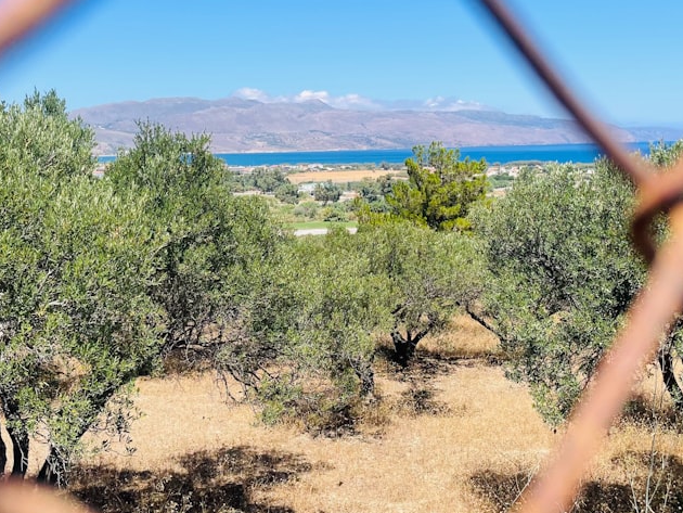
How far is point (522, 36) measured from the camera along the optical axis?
23.8 inches

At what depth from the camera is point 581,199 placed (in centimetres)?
1263

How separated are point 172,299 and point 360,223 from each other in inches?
611

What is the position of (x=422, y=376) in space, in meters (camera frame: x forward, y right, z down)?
(21.19, 2.60, 3.88)

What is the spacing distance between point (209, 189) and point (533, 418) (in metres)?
10.6

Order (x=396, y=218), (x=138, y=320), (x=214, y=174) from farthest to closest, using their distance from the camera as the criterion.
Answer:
(x=396, y=218) > (x=214, y=174) > (x=138, y=320)

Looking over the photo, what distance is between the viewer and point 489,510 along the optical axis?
485 inches

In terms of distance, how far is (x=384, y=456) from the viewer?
50.6 ft

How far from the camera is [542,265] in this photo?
13792 millimetres

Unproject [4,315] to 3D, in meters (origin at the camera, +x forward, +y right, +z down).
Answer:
(7.08, -3.71, 0.64)

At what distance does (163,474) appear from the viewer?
543 inches

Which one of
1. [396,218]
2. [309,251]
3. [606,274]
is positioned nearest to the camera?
[606,274]

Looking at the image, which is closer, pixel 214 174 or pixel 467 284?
pixel 214 174

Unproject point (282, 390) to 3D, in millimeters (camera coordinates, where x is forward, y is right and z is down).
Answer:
(11126, -1012, 2285)

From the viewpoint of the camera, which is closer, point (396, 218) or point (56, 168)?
point (56, 168)

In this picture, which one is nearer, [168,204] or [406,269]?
[168,204]

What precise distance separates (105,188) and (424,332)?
550 inches

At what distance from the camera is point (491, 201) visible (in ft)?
69.6

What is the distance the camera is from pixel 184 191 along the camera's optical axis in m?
12.4

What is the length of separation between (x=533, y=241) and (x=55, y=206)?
10.3m

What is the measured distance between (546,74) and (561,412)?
36.5 ft

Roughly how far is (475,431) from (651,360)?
7.92m

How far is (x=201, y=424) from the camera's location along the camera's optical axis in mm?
16937
